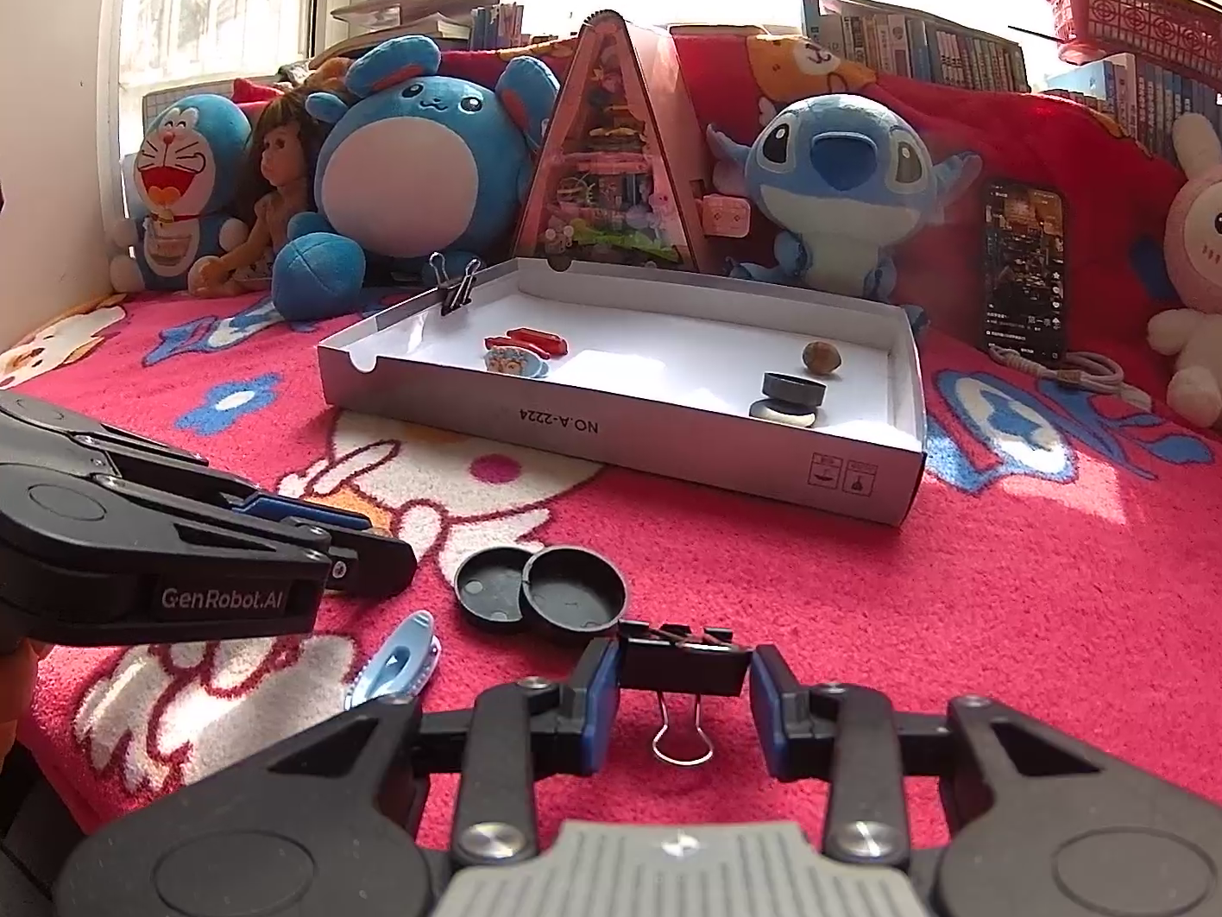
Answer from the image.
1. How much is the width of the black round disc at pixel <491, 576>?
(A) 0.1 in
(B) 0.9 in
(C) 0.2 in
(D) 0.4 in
(B)
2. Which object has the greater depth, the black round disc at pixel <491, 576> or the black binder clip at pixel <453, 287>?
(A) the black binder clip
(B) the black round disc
(A)
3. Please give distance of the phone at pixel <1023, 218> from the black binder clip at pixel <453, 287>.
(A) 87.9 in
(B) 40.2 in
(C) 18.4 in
(C)
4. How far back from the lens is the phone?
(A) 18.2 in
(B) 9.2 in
(A)
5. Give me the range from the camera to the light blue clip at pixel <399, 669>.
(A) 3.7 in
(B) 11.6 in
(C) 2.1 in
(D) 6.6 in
(D)
